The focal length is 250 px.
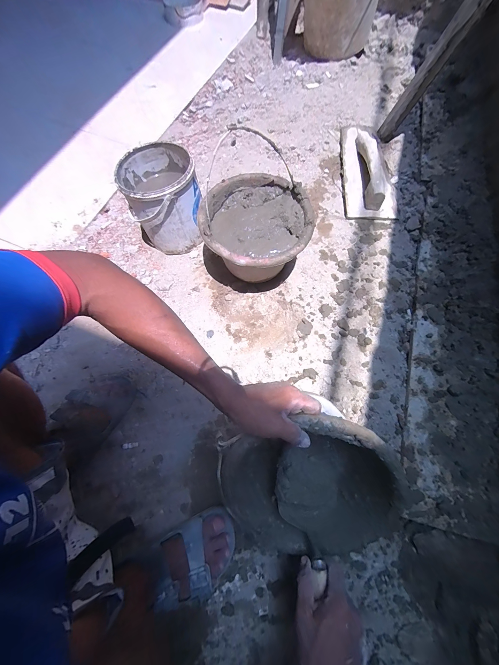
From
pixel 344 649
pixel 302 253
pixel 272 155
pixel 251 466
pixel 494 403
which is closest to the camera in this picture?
pixel 344 649

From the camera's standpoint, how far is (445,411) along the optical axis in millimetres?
524

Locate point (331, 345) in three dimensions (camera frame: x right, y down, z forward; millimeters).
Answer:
(197, 32, 602)

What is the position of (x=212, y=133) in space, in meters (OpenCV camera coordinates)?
(-0.132, -0.704, 0.890)

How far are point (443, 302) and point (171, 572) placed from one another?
776mm

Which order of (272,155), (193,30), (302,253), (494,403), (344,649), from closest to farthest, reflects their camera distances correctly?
(344,649)
(494,403)
(302,253)
(272,155)
(193,30)

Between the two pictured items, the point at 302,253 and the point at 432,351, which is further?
the point at 302,253

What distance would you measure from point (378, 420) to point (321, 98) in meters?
1.099

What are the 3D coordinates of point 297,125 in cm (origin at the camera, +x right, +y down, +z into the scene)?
(16.3, -70.7, 86.2)

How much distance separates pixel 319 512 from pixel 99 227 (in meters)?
0.885

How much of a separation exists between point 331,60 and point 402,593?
1.620 meters

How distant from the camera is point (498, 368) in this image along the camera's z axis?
0.535 metres

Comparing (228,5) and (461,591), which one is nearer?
(461,591)

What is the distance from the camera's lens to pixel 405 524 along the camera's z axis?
0.485m

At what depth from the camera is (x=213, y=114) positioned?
920 mm

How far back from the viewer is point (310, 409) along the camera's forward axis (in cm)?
32.4

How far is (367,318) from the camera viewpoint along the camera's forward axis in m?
0.615

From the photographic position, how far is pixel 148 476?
1.697 ft

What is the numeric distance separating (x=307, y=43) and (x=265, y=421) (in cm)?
146.7

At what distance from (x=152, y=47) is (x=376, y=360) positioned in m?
2.163

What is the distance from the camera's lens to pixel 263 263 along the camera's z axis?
50.7cm

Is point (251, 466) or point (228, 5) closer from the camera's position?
point (251, 466)

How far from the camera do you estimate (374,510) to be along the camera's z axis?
0.396 m
